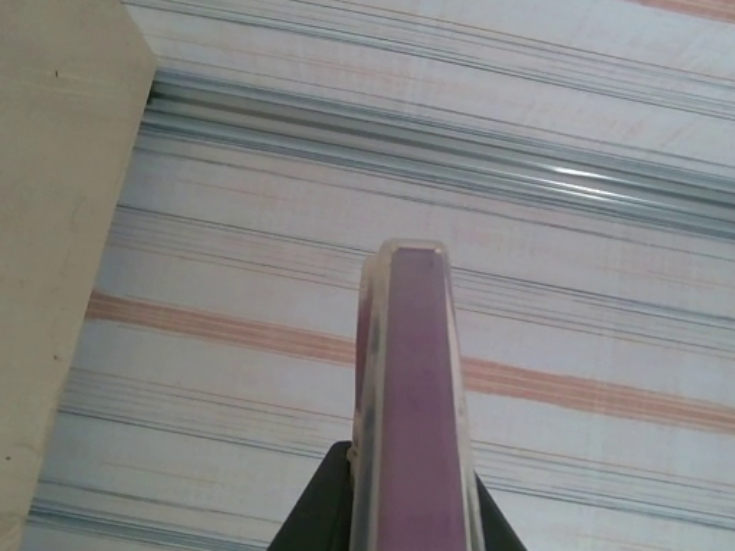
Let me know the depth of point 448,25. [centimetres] Estimated at 47.3 centimetres.
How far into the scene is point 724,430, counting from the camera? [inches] Roughly 25.2 inches from the viewpoint.
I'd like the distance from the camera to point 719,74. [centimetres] About 46.1 centimetres from the camera.
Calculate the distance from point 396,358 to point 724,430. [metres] Looks like 0.725 metres.
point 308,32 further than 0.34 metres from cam Yes.
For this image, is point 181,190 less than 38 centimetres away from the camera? No.
